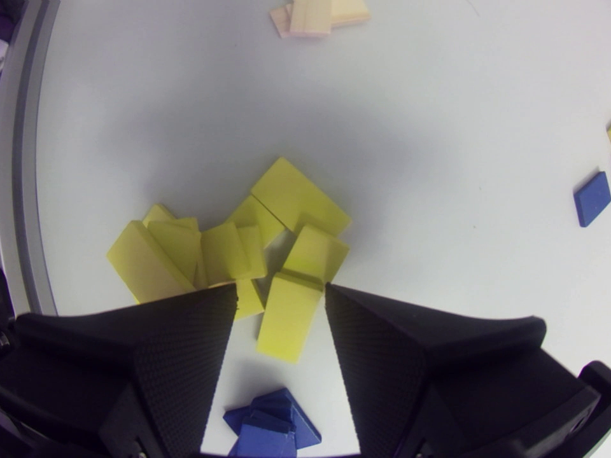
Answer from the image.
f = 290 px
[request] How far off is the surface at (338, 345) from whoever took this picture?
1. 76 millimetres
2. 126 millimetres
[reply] 2
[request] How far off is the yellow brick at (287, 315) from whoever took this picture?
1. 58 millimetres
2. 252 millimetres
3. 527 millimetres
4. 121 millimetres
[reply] 4
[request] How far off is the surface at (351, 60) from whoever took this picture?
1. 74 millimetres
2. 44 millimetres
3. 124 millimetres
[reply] 3
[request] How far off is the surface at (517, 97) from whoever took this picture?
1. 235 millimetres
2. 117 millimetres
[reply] 2
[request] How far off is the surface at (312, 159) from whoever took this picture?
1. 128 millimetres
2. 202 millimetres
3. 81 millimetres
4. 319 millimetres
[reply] 1
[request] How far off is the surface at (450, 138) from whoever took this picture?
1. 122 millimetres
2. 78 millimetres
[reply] 1
